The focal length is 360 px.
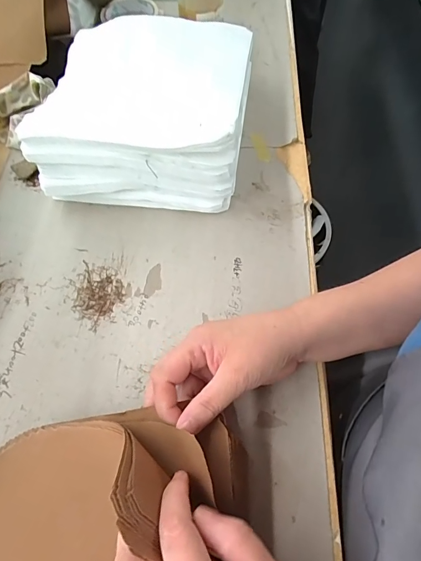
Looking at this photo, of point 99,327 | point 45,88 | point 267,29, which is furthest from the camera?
point 267,29

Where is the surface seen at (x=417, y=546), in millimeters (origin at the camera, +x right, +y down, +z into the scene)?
(100, 128, 175)

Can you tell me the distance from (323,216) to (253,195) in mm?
602

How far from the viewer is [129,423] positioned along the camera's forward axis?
27.5cm

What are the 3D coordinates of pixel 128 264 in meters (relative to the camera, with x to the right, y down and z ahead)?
(-0.087, -0.017, 0.386)

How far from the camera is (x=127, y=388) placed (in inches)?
12.92

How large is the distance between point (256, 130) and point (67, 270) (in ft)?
0.955

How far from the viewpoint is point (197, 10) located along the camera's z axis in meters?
0.471

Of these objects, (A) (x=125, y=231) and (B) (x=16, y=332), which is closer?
(B) (x=16, y=332)

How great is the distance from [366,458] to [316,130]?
5.504 ft

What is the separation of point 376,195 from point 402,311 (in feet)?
5.131

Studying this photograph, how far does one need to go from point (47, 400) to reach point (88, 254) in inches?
6.03

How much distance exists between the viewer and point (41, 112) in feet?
1.245

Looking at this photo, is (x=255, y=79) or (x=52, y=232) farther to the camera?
(x=255, y=79)

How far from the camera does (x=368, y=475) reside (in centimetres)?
20.6

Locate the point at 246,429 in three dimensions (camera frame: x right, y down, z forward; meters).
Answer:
(0.030, 0.125, 0.306)

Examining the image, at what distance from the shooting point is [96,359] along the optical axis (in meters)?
0.342

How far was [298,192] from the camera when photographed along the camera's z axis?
0.412 meters

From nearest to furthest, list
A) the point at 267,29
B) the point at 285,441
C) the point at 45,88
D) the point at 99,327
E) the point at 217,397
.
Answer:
the point at 217,397
the point at 285,441
the point at 99,327
the point at 45,88
the point at 267,29

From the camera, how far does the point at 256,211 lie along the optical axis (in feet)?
1.339

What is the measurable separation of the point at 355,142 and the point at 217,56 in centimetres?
146.6

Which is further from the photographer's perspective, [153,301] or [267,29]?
[267,29]

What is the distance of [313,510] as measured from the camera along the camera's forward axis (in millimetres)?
278
